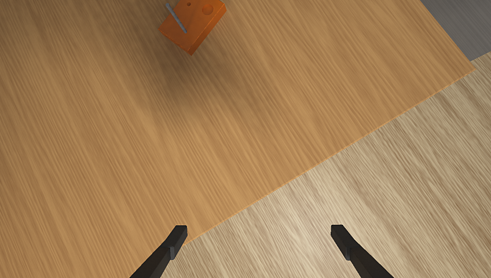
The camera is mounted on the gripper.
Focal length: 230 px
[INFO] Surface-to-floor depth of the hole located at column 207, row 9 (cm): 0.5 centimeters
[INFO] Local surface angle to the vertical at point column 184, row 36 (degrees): 90 deg
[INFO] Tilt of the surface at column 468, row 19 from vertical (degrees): 0 deg
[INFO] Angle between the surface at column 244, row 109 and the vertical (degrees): 90 deg
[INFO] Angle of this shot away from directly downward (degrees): 8 deg
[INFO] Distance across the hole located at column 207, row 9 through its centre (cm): 1.6 centimeters
